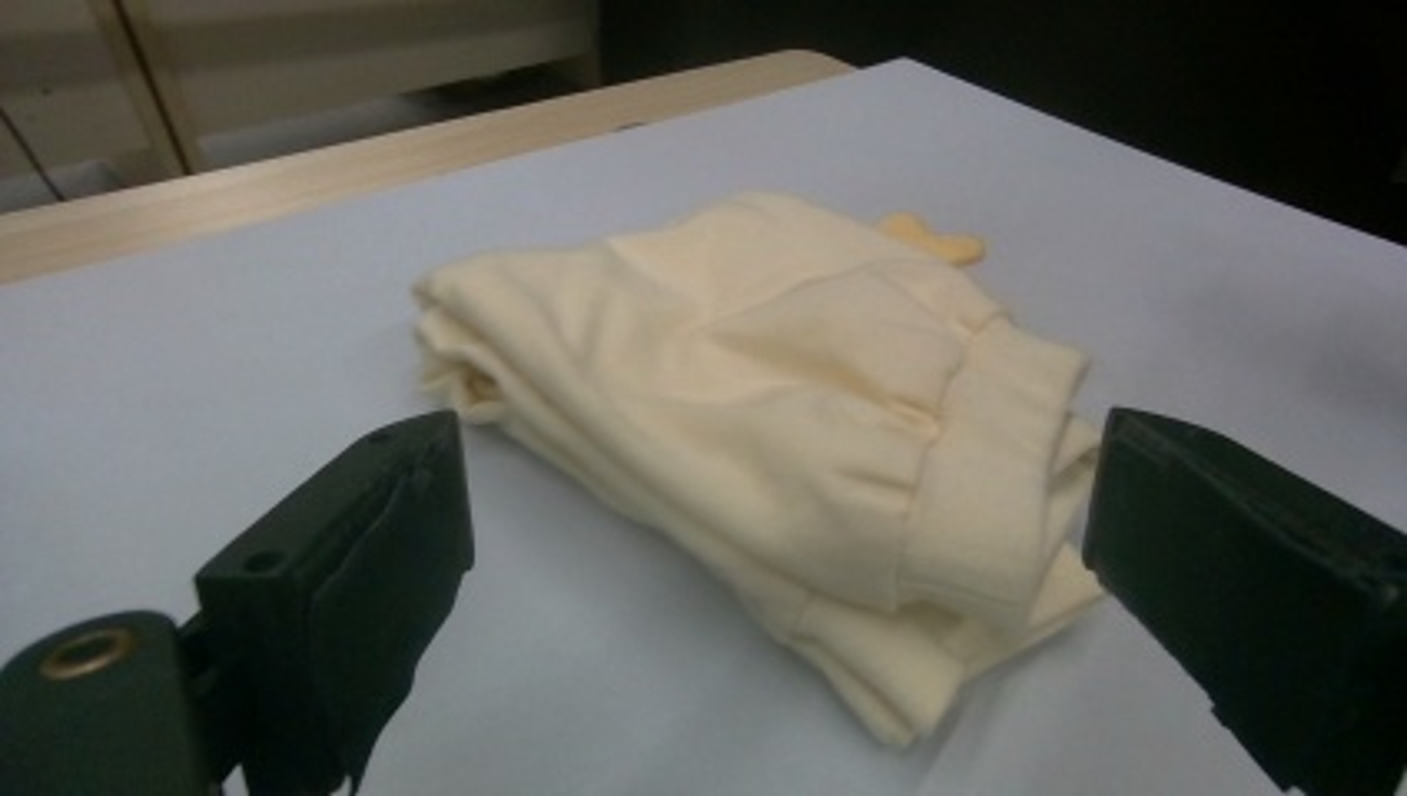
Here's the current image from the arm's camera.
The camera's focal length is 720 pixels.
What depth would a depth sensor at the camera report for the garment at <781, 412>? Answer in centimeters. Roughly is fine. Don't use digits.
eighteen centimetres
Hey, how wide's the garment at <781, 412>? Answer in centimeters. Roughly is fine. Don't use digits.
twenty centimetres
